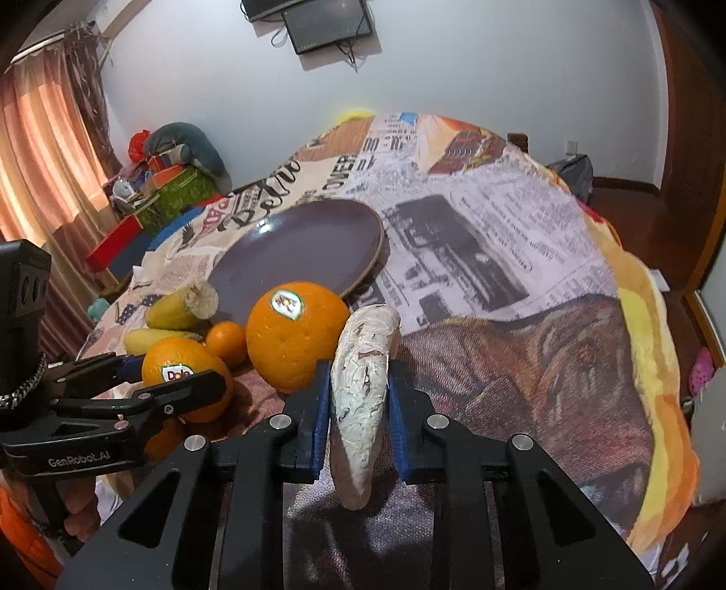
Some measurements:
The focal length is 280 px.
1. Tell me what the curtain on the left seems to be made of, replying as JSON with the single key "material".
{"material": "fabric"}
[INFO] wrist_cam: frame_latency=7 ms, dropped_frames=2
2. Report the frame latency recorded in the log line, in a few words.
7 ms
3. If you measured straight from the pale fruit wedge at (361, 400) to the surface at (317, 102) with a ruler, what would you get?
1.559 m
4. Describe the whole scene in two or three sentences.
In a room with pale walls, a black gripper with blue-lined jaws holds a whitish, elongated piece of what looks like peeled fruit over a bed-like surface covered in a newspaper-print fabric. Oranges, some yellow fruit and a dark round plate or pan sit on the fabric to the left, with a second gripper beside them. An orange-toned curtain and a pile of colourful items are in the background on the left.
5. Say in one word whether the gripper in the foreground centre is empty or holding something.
Holding
